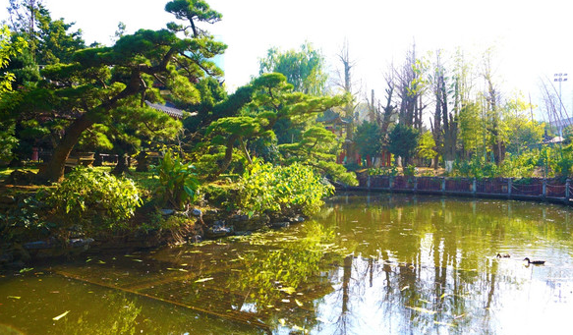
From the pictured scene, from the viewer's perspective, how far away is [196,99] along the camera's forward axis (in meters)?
9.93

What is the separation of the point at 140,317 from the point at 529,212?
45.7 feet

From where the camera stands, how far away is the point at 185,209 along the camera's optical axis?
29.5 ft

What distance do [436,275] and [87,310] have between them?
15.8ft

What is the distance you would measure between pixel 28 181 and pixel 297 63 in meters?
24.2

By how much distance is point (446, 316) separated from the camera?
4669 mm

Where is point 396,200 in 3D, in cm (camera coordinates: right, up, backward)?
(498, -151, -1886)

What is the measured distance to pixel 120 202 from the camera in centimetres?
764

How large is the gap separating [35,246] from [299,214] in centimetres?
719

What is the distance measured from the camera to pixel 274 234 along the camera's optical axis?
10010 millimetres

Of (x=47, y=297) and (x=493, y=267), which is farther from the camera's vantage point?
(x=493, y=267)

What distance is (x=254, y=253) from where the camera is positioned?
786cm

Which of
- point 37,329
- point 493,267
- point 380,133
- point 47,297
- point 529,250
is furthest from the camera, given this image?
point 380,133

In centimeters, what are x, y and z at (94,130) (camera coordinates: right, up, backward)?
(-465, 91, -1020)

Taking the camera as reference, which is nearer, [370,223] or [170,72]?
[170,72]

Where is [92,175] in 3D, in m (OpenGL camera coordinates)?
(-3.54, -0.14, -7.70)

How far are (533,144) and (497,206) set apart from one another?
72.6 ft

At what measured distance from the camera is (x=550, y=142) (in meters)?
27.2

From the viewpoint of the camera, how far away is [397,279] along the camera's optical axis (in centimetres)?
616

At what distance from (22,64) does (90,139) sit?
5012 mm

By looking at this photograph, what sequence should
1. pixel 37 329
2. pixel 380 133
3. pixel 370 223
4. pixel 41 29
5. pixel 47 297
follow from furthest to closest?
pixel 380 133 > pixel 41 29 > pixel 370 223 > pixel 47 297 > pixel 37 329

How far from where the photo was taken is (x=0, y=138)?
849 centimetres

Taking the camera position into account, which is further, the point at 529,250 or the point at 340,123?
the point at 340,123
